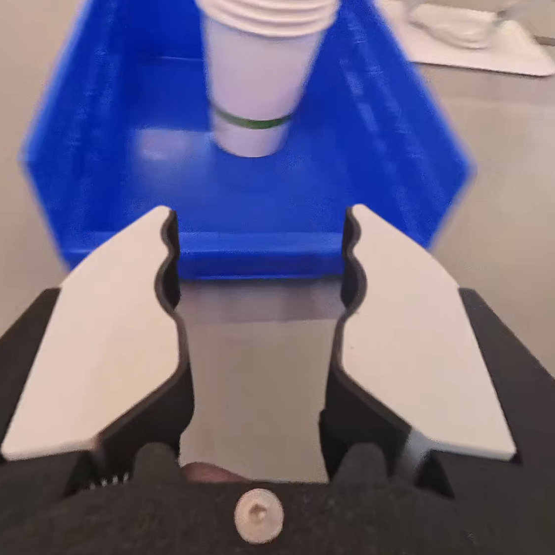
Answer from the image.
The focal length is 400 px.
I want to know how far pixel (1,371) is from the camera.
approx. 7.2 centimetres

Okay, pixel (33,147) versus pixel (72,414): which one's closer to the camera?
pixel (72,414)

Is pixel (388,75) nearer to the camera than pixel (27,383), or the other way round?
pixel (27,383)

